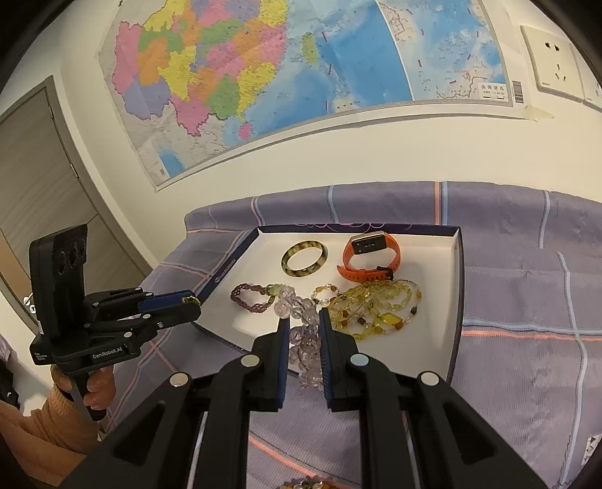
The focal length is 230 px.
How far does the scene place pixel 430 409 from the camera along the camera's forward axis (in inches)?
1.99

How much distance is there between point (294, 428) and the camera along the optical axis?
15.4 cm

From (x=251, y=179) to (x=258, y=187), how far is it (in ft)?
0.069

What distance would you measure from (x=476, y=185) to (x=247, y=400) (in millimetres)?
327

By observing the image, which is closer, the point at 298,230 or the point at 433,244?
the point at 433,244

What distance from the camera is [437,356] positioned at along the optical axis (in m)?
0.154

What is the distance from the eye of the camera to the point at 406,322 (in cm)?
18.9

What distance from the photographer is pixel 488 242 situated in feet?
0.678

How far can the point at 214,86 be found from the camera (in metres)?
0.299

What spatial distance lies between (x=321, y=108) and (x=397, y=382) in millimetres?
324

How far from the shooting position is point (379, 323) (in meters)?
0.197

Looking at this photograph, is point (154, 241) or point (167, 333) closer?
point (167, 333)

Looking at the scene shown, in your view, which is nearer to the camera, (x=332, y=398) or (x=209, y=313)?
(x=332, y=398)

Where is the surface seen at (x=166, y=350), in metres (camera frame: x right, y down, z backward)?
(-0.197, 0.130, -0.273)

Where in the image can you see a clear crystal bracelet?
(304,342)

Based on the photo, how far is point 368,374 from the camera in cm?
6.8

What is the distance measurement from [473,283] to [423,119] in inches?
7.96

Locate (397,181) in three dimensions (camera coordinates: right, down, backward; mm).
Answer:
(135, -114, -296)
